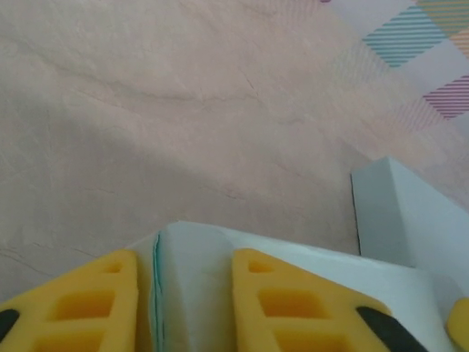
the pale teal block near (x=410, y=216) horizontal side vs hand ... Right.
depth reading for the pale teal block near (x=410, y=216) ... 11.6 in.
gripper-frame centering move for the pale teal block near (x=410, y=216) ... Right: 7.5 in, down: 4.6 in.
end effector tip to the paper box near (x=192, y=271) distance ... 0.5 in.
